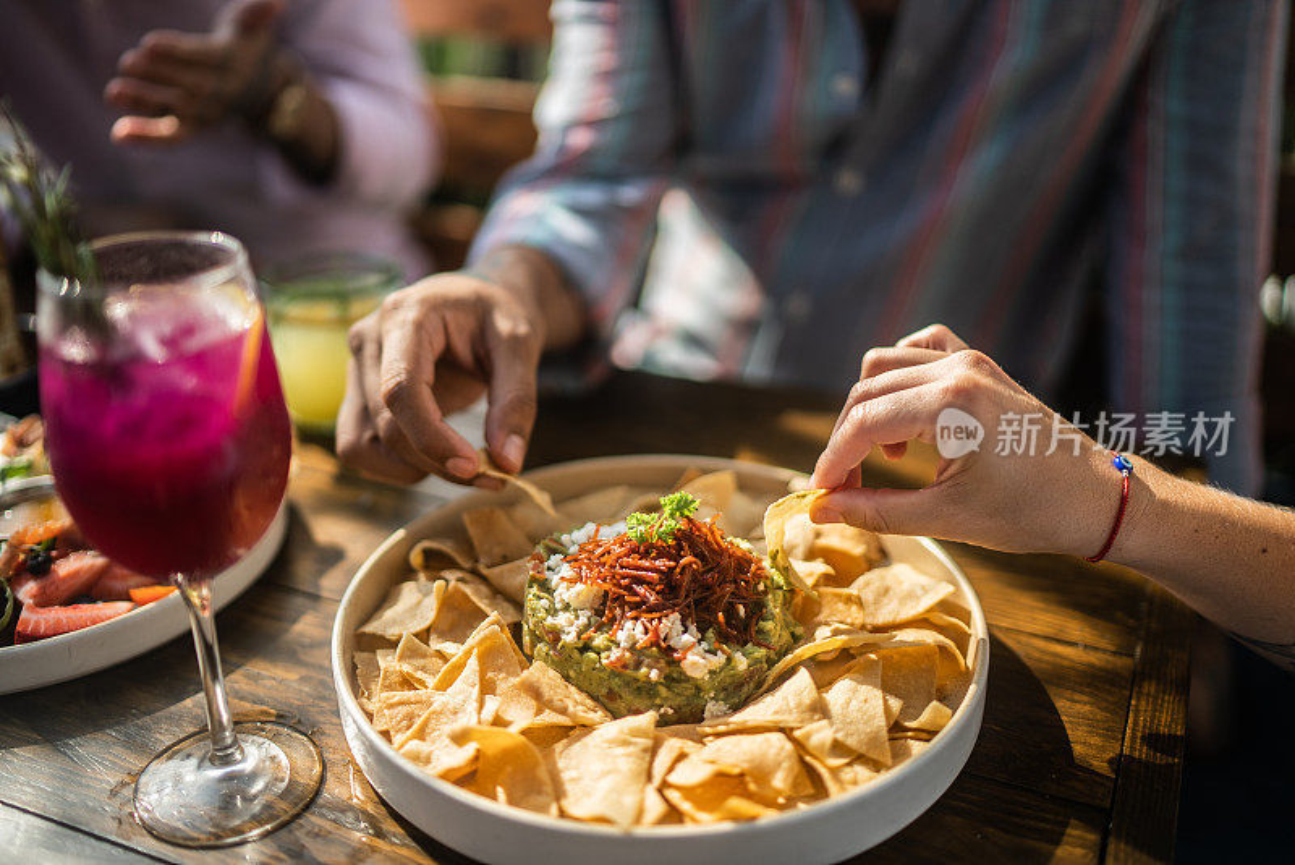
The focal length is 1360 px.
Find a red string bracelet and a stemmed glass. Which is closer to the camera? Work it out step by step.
Red string bracelet: at (1124, 506), depth ≈ 58.2 cm
Stemmed glass: at (178, 486), depth ≈ 49.6 cm
Depths: 49.6 < 58.2
Closer to the camera: stemmed glass
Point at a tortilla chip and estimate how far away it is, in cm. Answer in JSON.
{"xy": [823, 650], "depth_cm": 57.7}
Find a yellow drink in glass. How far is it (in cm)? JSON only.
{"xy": [321, 328], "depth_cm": 80.0}
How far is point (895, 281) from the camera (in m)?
1.063
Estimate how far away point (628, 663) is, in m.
0.575
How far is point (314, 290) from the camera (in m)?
0.816
